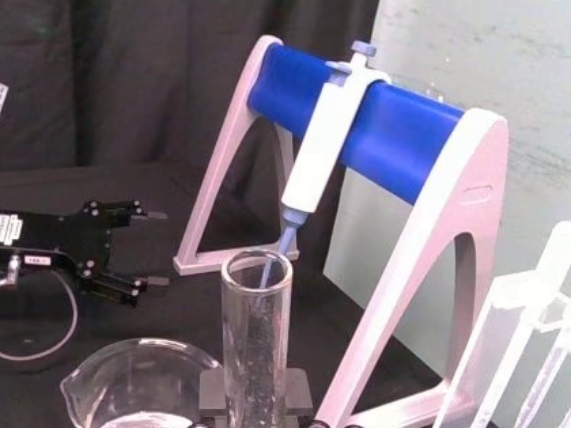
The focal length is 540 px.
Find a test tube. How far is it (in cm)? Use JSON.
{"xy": [254, 306], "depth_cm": 12.3}
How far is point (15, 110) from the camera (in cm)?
80.7
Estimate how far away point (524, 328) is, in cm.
32.6
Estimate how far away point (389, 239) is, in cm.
97.6
